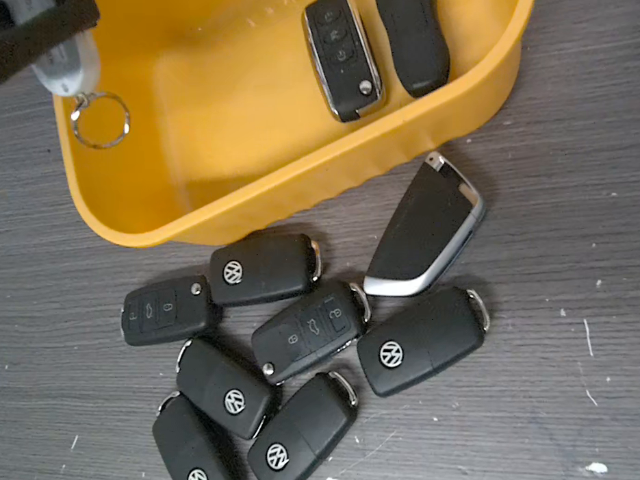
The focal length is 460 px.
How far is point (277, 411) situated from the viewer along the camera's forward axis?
27.0 centimetres

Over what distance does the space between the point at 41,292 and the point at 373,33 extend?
298mm

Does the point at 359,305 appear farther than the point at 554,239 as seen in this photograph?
Yes

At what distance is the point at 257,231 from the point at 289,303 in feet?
0.147

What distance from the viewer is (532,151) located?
22.3 centimetres

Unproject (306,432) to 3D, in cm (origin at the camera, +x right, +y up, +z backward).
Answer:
(-0.6, -9.5, -24.5)

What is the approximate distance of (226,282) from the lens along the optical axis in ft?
0.939

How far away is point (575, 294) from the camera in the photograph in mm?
201

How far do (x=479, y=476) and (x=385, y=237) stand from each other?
12.4 centimetres

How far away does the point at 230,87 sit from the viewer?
12.67 inches

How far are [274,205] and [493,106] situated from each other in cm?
12.1

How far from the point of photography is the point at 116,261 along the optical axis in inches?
14.25

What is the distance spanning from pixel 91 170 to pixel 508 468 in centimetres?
25.8

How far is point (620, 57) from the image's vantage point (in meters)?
0.207

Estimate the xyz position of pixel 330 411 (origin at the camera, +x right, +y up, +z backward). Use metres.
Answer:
(0.007, -0.084, -0.241)

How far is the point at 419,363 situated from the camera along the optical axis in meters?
0.219

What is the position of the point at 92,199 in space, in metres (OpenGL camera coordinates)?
(-0.110, 0.017, -0.271)

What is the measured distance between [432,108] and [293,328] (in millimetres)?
131

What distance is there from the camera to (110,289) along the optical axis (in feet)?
1.182

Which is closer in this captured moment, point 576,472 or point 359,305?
point 576,472

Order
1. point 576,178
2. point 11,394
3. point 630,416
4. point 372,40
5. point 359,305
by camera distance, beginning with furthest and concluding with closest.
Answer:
point 11,394 → point 372,40 → point 359,305 → point 576,178 → point 630,416

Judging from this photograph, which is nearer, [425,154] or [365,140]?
[365,140]

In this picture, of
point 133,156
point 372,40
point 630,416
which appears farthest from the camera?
point 133,156
